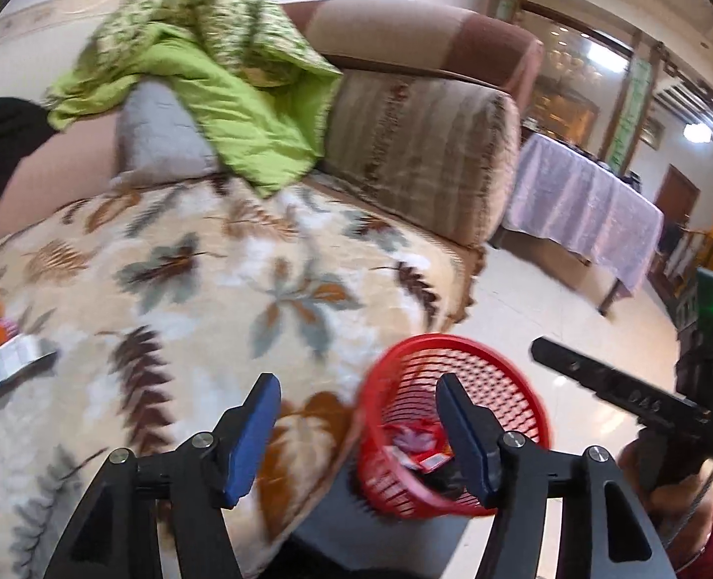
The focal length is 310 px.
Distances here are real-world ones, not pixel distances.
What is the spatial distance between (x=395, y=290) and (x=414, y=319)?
0.160 ft

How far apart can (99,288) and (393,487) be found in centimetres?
39.2

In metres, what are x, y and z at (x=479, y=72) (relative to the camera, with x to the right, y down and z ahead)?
(0.250, -0.448, 0.474)

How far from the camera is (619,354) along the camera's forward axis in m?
1.181

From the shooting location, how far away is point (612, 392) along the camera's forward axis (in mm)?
114

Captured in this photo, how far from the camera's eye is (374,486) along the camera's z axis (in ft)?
0.885

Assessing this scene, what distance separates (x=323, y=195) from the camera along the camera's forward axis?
0.625 meters

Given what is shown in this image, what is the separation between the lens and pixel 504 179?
509 mm

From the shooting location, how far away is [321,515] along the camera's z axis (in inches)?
11.73

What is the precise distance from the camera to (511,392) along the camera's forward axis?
1.044 ft

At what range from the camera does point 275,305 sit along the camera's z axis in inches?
12.94

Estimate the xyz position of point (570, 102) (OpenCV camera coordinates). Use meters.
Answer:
(2.475, -2.203, 2.402)

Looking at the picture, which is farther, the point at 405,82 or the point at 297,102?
the point at 297,102

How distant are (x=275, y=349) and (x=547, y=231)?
5.814 feet

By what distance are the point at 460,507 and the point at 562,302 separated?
1.651m

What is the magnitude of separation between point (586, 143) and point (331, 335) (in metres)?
3.925

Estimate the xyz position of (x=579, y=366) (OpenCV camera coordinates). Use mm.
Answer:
(138, 47, 148)

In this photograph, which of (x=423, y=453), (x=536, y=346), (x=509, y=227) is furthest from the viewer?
(x=509, y=227)

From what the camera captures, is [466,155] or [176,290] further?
[466,155]

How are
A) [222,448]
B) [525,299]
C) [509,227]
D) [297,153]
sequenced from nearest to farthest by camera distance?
[222,448] → [297,153] → [525,299] → [509,227]

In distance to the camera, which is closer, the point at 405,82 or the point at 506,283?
the point at 405,82

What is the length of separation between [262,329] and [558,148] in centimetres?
175.6

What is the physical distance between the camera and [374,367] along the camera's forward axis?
28.5 cm
